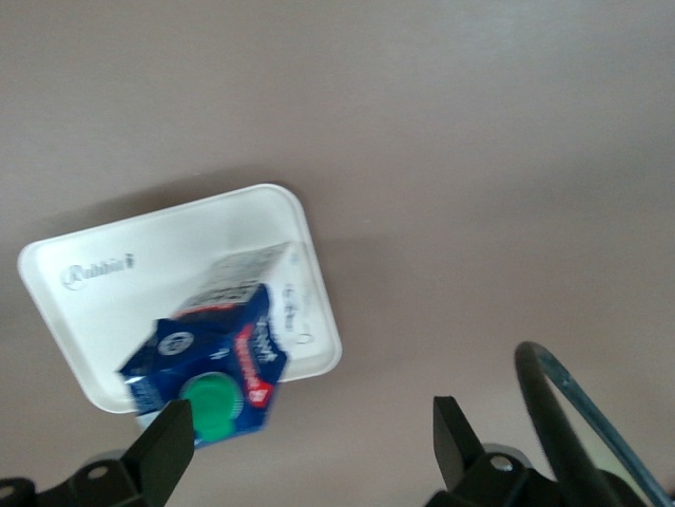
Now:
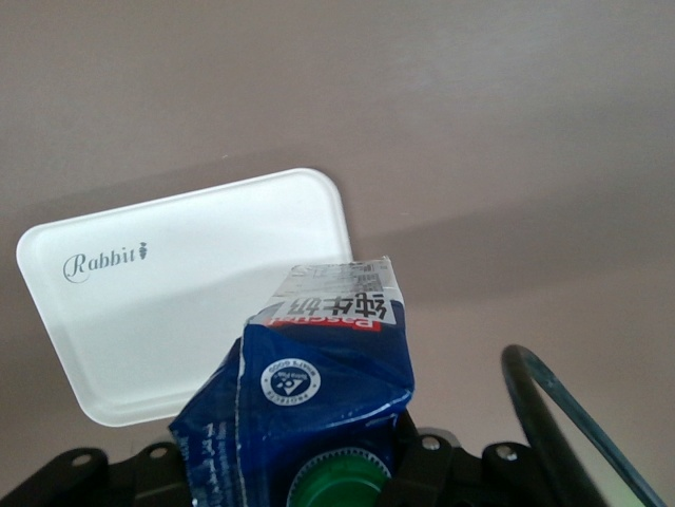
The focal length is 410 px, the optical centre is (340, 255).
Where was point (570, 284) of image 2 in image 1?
[527, 281]
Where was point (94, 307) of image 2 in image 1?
[91, 311]
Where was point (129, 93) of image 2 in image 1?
[105, 120]
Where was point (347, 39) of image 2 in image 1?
[300, 60]
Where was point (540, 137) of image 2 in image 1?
[492, 145]
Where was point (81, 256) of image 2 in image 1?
[77, 266]
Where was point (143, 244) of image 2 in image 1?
[130, 255]
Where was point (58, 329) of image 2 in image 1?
[62, 330]
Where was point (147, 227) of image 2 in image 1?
[132, 240]
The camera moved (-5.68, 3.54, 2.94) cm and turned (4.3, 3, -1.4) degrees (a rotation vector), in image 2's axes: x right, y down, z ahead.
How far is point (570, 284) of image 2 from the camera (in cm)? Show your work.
Same point in image 1: (527, 281)
Lens distortion: small
Without the rotation = (527, 281) rotated by (-4.3, -3, 1.4) degrees = (502, 315)
Parallax in x = 502 - 570 = -68 px
Pixels from centre = 502 - 340 = 162 px
Depth = (focal length * move right - pixels from centre * move ahead) / parallax = (410 * (-5.68) - 162 * 2.94) / (-68) = (-2328.8 - 476.28) / (-68) = -2805.08 / (-68) = 41.3 cm
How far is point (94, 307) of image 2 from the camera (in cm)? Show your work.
Same point in image 1: (91, 311)
Lens distortion: small
Without the rotation = (91, 311) rotated by (-4.3, -3, 1.4) degrees = (55, 339)
Parallax in x = 55 - 94 = -39 px
Pixels from centre = 55 - 340 = -285 px
Depth = (focal length * move right - pixels from centre * move ahead) / parallax = (410 * (-5.68) - (-285) * 2.94) / (-39) = (-2328.8 - (-837.9)) / (-39) = -1490.9 / (-39) = 38.2 cm
